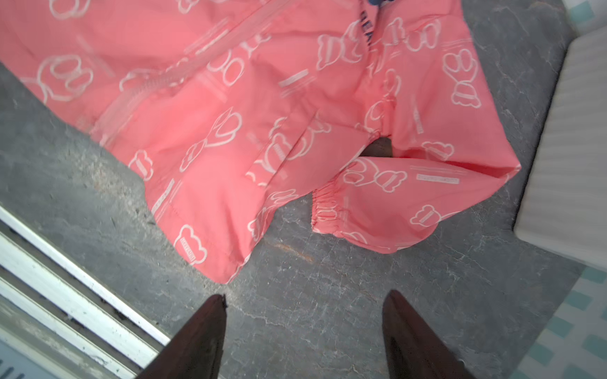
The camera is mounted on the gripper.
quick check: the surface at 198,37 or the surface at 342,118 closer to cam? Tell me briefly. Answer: I'd say the surface at 198,37.
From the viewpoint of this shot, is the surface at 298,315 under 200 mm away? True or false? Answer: false
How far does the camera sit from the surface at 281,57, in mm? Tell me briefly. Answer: About 253 mm from the camera.
